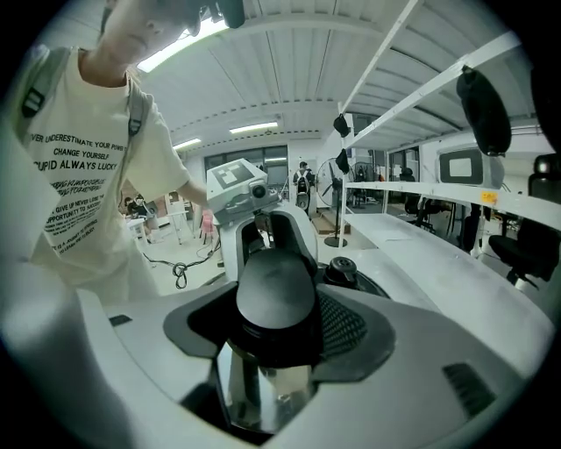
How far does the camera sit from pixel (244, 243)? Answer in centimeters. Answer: 16.8 cm.
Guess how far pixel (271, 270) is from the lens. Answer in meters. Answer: 0.107 m.
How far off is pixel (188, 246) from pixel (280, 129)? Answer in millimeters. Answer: 4305 mm.
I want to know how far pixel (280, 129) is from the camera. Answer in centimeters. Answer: 386.0 cm.
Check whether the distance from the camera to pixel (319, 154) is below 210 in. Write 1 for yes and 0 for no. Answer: 1
